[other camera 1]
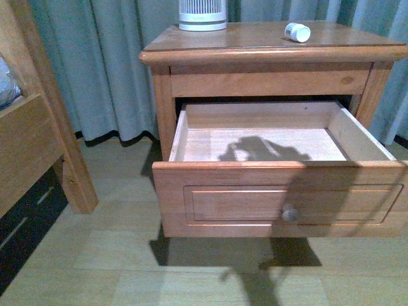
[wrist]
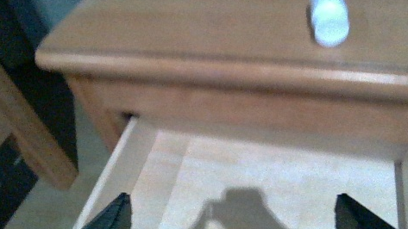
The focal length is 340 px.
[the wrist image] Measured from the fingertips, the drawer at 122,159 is 0.353 meters away.
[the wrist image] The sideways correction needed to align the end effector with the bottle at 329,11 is 0.095 meters to the right.
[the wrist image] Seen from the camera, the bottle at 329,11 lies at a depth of 0.282 meters.
